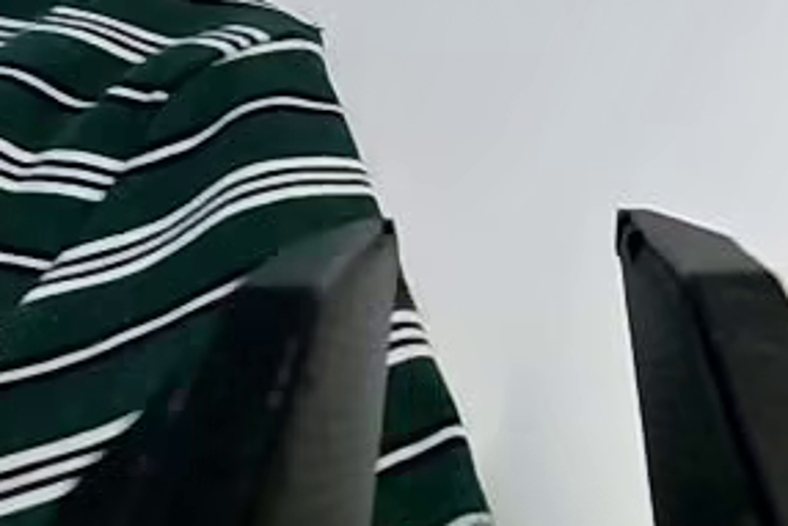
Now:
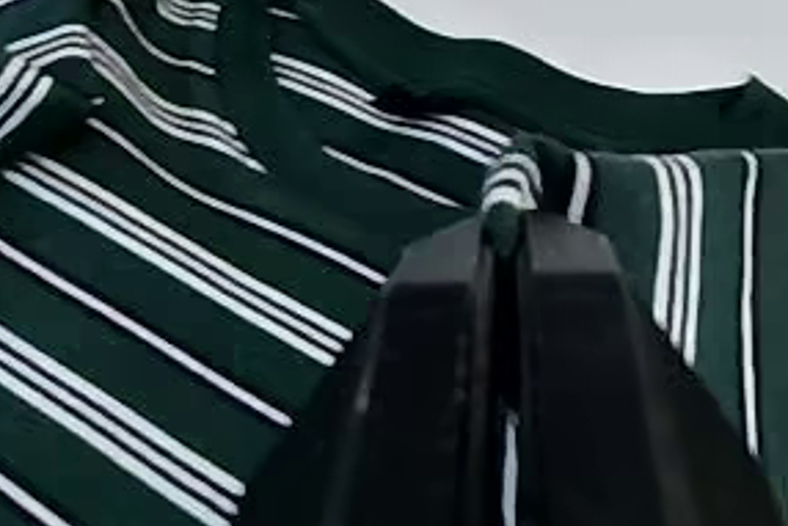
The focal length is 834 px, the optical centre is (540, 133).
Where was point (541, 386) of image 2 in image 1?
on the gripper
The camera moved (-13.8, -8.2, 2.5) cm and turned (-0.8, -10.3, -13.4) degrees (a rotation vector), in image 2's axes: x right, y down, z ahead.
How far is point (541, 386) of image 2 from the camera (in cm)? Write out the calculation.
Match in image 1: it moves with the camera, so can't triangulate
Depth ≈ 6.6 cm
